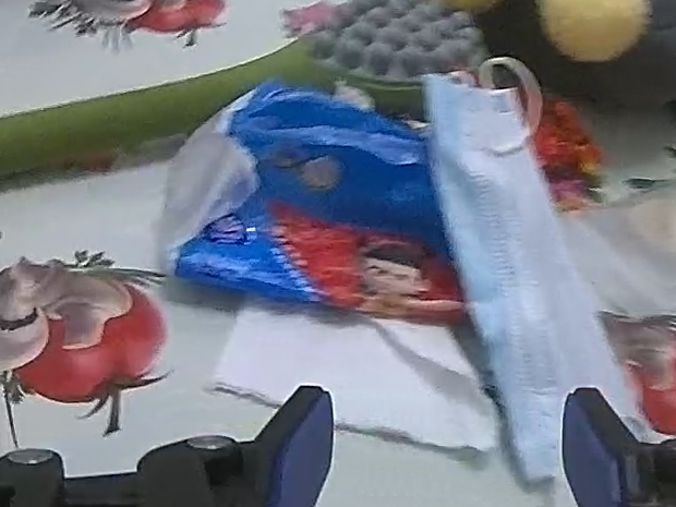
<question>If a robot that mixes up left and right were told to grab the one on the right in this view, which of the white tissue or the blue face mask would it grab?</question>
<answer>the white tissue</answer>
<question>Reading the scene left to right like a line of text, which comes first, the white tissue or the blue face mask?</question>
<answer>the white tissue</answer>
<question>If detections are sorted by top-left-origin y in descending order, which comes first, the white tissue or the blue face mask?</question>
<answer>the white tissue</answer>
